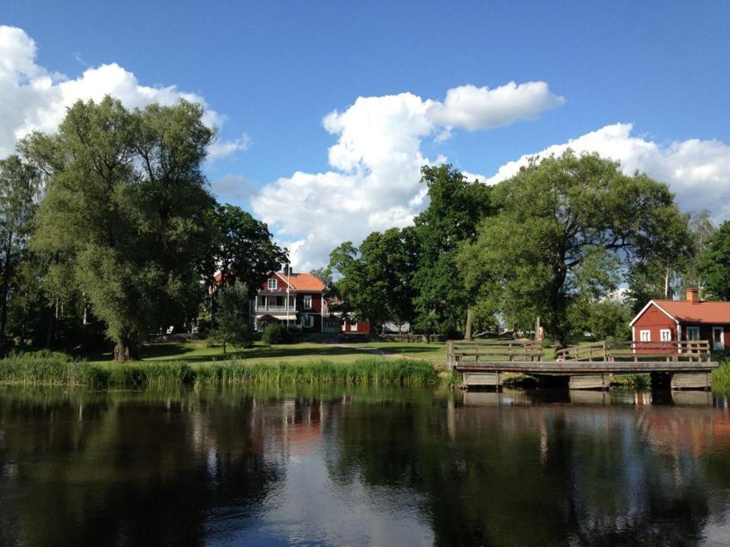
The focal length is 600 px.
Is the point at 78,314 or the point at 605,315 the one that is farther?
the point at 78,314

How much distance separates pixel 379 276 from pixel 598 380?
3867 centimetres

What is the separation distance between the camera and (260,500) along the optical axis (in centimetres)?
1141

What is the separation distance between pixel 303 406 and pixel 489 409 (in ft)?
24.2

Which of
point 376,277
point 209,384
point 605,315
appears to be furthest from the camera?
point 376,277

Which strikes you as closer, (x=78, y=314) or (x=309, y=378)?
(x=309, y=378)

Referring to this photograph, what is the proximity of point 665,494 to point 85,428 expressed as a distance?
16.4 metres

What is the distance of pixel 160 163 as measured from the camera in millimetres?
41062

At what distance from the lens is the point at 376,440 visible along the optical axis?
17.1 metres

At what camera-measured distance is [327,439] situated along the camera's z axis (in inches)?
686

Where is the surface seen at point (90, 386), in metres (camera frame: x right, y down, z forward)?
(-13.68, 5.62, 29.83)

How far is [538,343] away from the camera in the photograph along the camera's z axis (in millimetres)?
31734

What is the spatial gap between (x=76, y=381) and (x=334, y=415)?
622 inches

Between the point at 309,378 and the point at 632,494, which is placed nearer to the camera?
the point at 632,494

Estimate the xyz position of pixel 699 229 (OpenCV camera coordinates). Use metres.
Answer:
(33.60, -4.46, 60.12)

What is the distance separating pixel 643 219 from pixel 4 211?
47.5m

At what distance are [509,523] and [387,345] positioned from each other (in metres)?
47.7

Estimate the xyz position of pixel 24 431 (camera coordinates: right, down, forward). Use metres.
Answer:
(-10.36, 4.83, 18.25)

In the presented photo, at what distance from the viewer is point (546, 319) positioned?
37.0m

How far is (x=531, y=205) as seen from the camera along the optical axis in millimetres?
37281

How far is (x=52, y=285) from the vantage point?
38188 mm

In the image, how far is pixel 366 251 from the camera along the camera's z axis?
2670 inches

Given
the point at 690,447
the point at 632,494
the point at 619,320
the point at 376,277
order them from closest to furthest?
the point at 632,494, the point at 690,447, the point at 619,320, the point at 376,277
